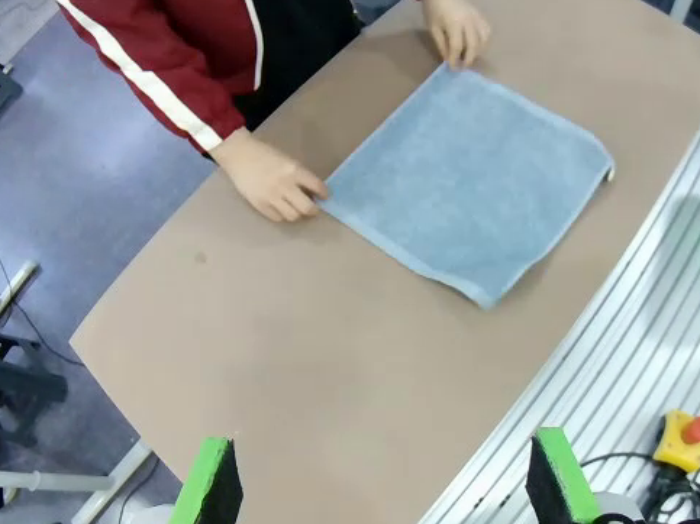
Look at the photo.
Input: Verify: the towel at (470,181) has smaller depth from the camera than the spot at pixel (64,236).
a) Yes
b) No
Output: a) Yes
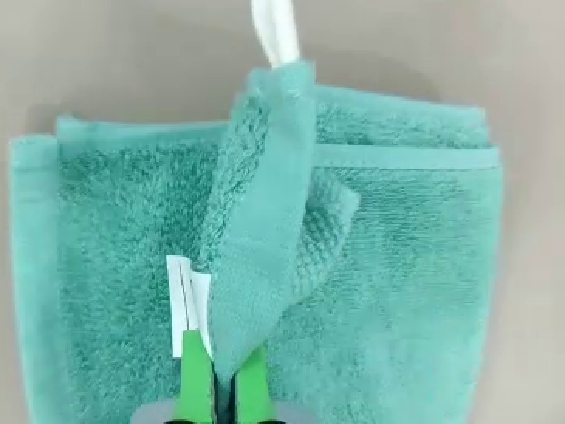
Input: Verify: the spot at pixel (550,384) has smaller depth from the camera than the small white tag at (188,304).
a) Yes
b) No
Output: b) No
